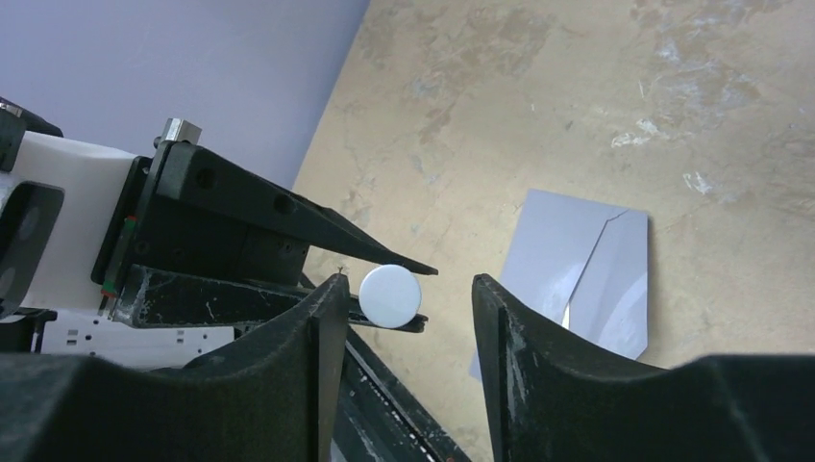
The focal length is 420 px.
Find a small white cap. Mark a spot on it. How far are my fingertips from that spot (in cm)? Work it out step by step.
Where the fingertips would meet: pixel (409, 310), depth ≈ 14.8 cm
Small white cap: pixel (388, 289), depth ≈ 14.5 cm
Forward = object depth - fingertip depth = 14.5 - 14.8 = -0.3 cm
Right of the fingertips ≈ -0.7 cm
Down from the fingertips ≈ -0.8 cm
Total distance = √(forward² + right² + down²) = √((-0.3)² + (-0.7)² + (-0.8)²) = 1.1 cm
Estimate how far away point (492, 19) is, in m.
0.544
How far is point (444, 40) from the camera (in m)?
0.597
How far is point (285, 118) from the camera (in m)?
0.787
